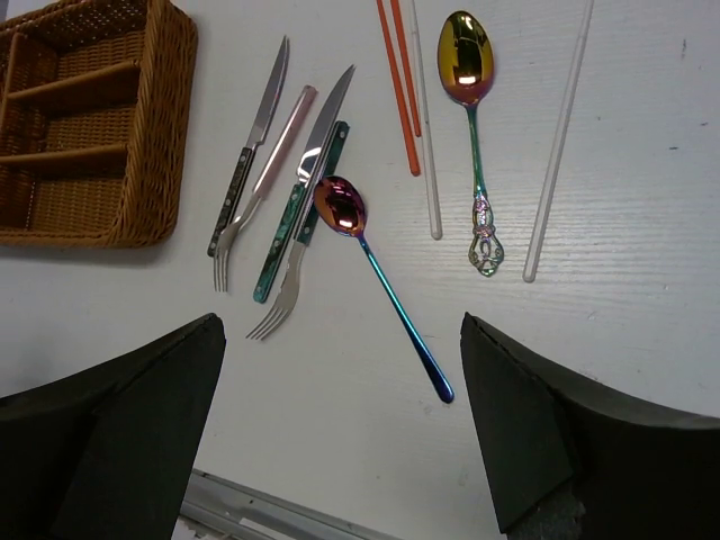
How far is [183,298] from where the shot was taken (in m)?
0.46

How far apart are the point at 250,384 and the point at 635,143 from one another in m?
0.37

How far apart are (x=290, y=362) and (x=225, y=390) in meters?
0.08

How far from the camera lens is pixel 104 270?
0.52 metres

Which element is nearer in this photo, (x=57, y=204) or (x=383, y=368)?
(x=383, y=368)

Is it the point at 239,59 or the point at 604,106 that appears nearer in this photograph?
the point at 604,106

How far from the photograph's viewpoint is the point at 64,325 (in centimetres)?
54.4

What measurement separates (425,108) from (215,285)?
0.26 metres

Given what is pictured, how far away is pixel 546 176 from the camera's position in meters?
0.32

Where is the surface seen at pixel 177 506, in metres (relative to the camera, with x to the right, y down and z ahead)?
(-0.047, 0.059, 0.113)

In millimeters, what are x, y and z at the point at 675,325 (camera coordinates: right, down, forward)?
(199, 31, 275)

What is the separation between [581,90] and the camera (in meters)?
0.32

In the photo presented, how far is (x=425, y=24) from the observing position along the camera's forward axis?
0.38m

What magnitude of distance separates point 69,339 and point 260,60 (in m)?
0.40

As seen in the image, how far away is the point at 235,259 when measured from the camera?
1.435ft

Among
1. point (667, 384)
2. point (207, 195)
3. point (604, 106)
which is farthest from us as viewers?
point (207, 195)

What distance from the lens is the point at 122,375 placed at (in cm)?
9.1

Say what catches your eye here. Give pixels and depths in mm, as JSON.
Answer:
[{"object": "rainbow spoon", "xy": [383, 281], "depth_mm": 365}, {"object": "aluminium rail", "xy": [259, 512], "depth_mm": 392}, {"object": "gold-bowled spoon", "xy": [473, 124], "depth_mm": 347}]
